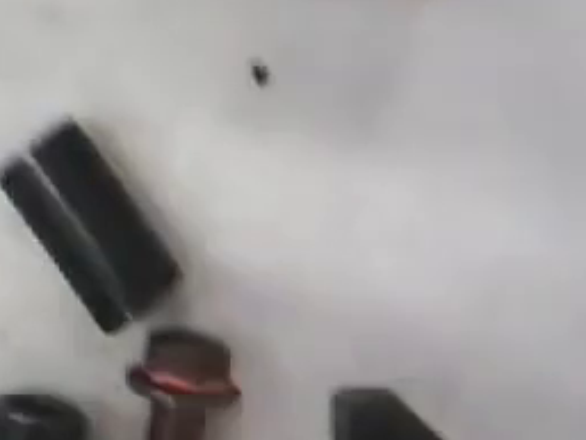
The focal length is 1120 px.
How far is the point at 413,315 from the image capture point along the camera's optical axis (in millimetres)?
215

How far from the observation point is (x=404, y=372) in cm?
21.6

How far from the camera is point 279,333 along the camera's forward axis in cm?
21.3

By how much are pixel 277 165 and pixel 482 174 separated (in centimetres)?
3.8

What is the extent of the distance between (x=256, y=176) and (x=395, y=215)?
0.027 m

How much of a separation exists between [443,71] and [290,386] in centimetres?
6.5

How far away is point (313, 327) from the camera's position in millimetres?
213

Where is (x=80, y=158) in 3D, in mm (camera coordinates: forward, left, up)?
(193, 37, 11)

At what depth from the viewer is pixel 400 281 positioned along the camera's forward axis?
214 mm

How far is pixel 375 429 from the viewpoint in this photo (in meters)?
0.109

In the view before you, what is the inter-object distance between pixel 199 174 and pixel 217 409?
44 mm

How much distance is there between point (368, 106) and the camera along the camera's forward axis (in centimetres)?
20.9

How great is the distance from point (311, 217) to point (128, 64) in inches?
1.74

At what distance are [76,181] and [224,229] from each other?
3.2 centimetres

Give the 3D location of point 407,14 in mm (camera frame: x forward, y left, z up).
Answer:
(208, -21, 38)

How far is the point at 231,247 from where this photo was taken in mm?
210

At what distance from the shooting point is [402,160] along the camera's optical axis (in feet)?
0.693

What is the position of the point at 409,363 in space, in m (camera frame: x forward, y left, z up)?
(0.216, -0.021, -0.027)
